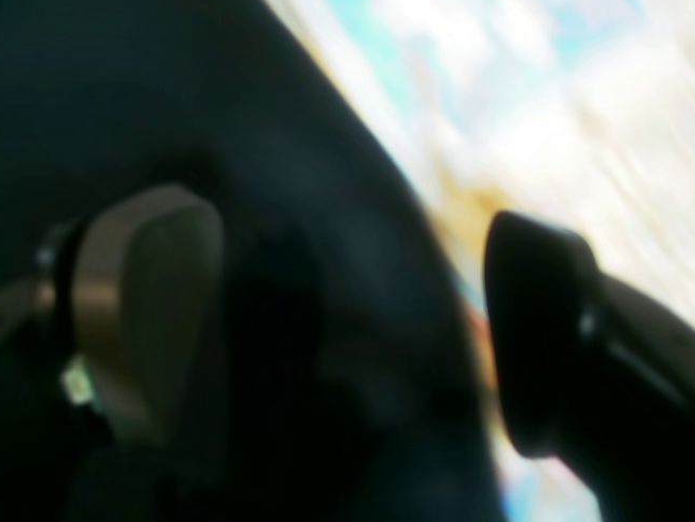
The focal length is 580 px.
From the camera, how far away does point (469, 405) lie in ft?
0.54

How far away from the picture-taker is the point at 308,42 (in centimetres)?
16.4

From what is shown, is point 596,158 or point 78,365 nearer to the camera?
point 78,365

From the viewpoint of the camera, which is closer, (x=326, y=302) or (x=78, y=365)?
(x=78, y=365)

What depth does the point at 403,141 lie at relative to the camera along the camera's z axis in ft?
0.53

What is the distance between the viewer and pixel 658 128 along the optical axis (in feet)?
0.52

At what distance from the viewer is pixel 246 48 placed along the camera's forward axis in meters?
0.17

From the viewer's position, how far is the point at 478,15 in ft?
0.53

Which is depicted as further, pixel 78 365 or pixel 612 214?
pixel 612 214

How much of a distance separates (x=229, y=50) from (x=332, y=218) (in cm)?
5.6

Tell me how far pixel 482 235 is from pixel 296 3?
8.3 centimetres

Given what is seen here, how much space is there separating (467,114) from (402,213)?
0.03 m

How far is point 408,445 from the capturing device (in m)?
0.16

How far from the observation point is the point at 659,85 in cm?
15.9

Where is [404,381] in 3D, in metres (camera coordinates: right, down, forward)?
(0.016, 0.034, 0.164)

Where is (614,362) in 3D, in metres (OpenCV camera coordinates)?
(0.034, 0.013, 0.075)

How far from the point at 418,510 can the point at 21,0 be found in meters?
0.19

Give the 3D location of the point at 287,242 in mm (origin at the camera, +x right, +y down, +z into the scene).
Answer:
(-17, -5, 165)

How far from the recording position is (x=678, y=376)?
68 mm

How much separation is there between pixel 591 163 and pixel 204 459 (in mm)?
136
